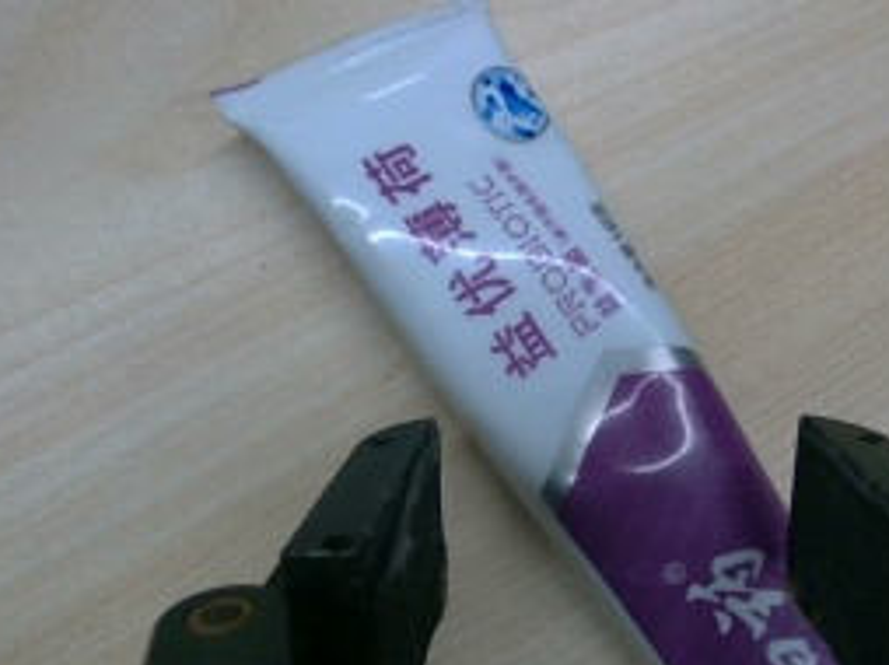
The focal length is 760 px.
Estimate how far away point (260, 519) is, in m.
0.120
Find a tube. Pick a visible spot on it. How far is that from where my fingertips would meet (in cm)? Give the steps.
Where the fingertips would meet: at (625, 471), depth ≈ 11.4 cm
Tube: at (404, 124), depth ≈ 10.9 cm
Forward = object depth − fingertip depth = 10.9 − 11.4 = -0.5 cm
Right of the fingertips ≈ -3.2 cm
Down from the fingertips ≈ -5.0 cm
Total distance = √(forward² + right² + down²) = √((-0.5)² + (-3.2)² + (-5.0)²) = 6.0 cm
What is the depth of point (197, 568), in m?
0.118
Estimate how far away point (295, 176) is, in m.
0.106
